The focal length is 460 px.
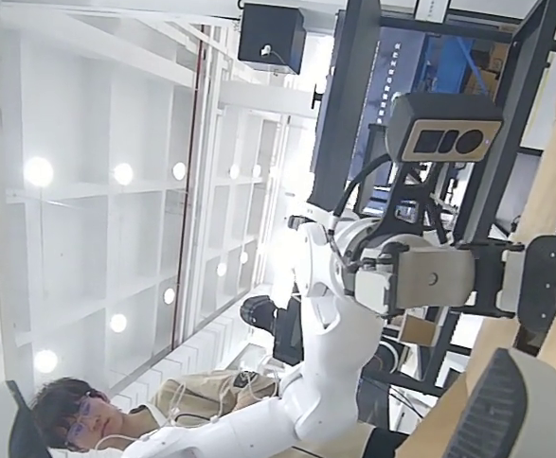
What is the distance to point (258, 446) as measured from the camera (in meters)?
0.65

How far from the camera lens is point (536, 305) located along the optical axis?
27.5 centimetres

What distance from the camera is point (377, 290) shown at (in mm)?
297

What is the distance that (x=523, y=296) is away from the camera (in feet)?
0.93

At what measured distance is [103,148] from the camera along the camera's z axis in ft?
15.36

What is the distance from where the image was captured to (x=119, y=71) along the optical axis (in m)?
4.74

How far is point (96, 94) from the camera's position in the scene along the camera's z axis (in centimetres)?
454.9

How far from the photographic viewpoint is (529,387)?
81 mm

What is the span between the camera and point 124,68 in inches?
188.36
